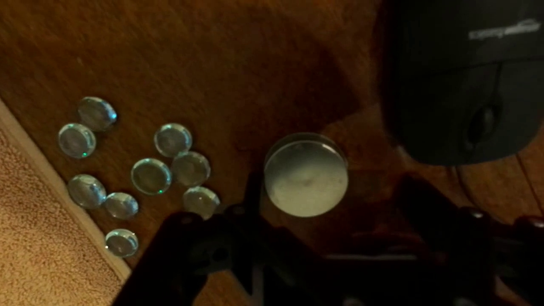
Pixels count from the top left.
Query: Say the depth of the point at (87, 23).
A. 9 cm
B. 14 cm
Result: B. 14 cm
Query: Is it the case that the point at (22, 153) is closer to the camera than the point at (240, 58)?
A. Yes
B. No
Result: B. No
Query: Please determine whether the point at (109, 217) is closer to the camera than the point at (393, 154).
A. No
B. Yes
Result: A. No
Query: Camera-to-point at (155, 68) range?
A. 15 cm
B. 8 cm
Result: A. 15 cm
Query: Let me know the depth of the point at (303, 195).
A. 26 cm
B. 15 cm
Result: B. 15 cm
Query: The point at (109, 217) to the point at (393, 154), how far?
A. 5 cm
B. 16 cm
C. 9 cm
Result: B. 16 cm
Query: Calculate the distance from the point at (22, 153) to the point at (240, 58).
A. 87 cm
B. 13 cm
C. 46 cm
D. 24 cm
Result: B. 13 cm
